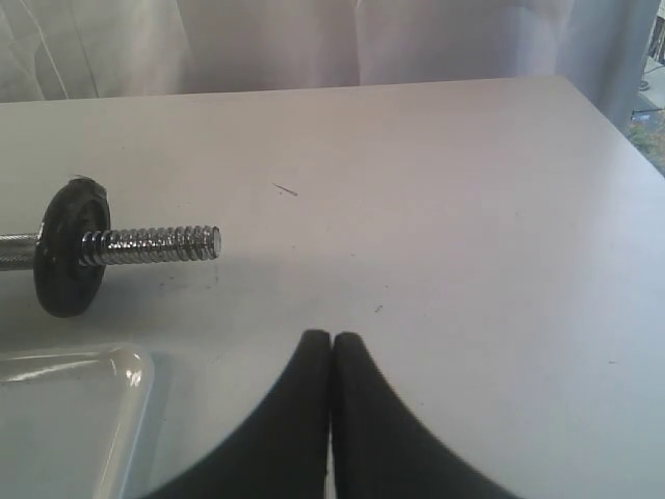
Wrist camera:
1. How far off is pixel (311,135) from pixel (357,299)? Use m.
0.292 metres or so.
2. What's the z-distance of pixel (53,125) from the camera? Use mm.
Estimated at 700 millimetres.
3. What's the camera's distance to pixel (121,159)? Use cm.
59.8 centimetres.
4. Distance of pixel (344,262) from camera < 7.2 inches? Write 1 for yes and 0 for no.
0
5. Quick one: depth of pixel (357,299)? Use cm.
Maybe 37.3 centimetres.
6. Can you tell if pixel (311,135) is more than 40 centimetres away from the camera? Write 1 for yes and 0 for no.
1
